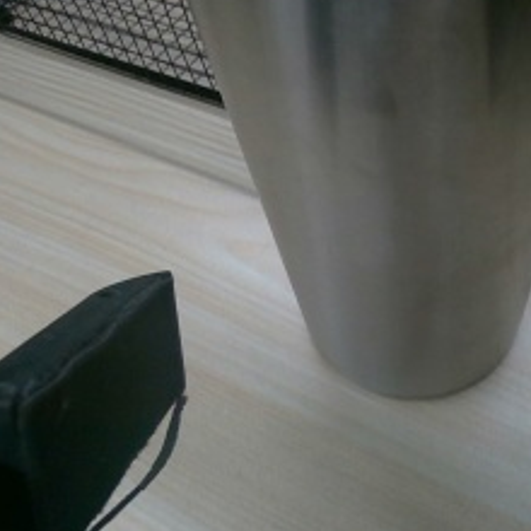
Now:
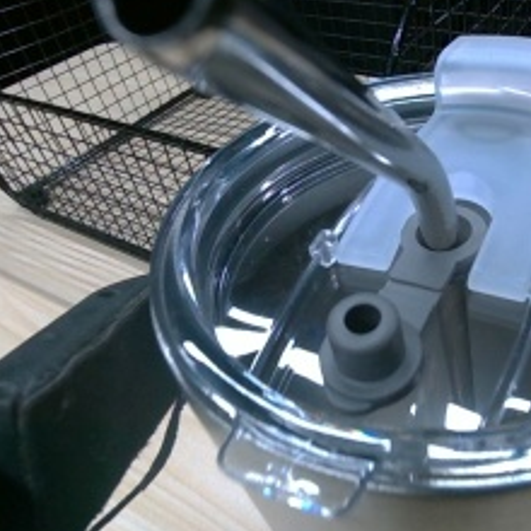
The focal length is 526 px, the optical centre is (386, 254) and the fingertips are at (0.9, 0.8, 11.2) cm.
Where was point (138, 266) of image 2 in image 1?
[115, 78]
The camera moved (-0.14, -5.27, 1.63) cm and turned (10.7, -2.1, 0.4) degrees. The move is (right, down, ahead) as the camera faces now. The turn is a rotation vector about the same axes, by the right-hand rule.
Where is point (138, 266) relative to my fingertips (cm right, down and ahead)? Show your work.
Same point in image 1: (115, 78)
Lens distortion: small
Without the rotation = (115, 78) rotated by (-10.7, 2.1, -0.4) degrees = (149, 186)
Parallax in y = 186 - 266 = -80 px
Pixels from centre = 186 - 254 = -68 px
Depth = (focal length * move down - pixels from centre * move ahead) / parallax = (526 * (-5.27) - (-68) * 1.63) / (-80) = (-2772.02 - (-110.84)) / (-80) = -2661.18 / (-80) = 33.3 cm
Right of the camera = (x - centre x) * depth / focal length = (138 - 386) * 33.3 / 526 = -15.7 cm
Down from the camera = (y - centre y) * depth / focal length = (266 - 254) * 33.3 / 526 = 0.8 cm
Offset = (right, down, depth) - fingertips = (-15.7, 0.8, 33.3) - (0.9, 0.8, 11.2) = (-16.6, 0.0, 22.1) cm
If I closed now, would that point be between the fingertips? no
